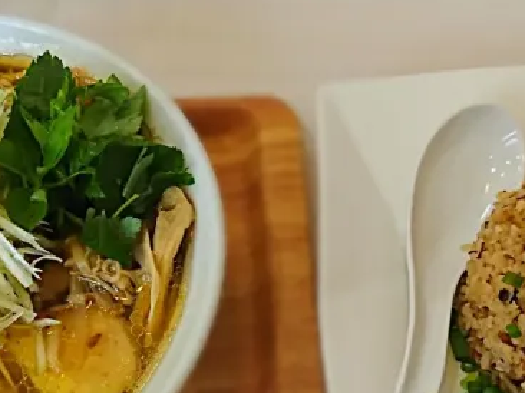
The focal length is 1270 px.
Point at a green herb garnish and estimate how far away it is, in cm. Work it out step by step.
Pixel: (82, 158)
Opposite edges: (19, 81), (139, 230)
Span in pixels = sqrt((139 - 19)**2 + (230 - 81)**2) = 191 px
Physical span ~ 6.6 cm
Distance = focal length * physical span / span in pixels = 1270 * 6.6 / 191 = 43.9 cm
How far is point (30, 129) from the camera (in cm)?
43.6
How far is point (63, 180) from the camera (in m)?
0.437
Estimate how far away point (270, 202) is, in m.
0.555
